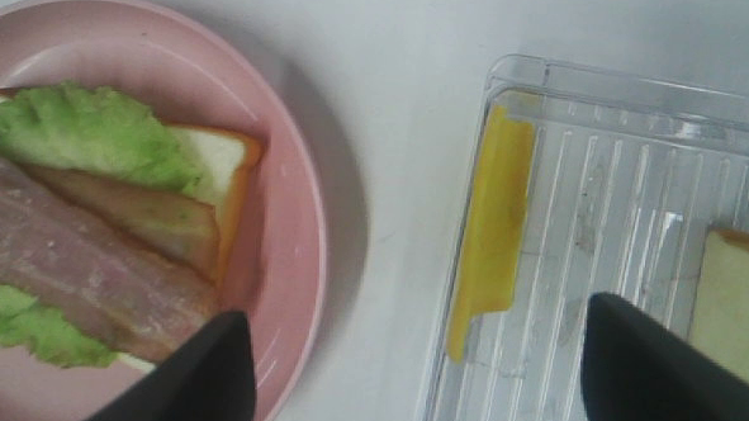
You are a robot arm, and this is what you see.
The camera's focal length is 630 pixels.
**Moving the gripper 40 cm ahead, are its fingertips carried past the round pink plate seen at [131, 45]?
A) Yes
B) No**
A)

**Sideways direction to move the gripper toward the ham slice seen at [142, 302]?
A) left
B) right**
A)

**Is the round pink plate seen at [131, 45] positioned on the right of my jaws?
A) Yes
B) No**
B)

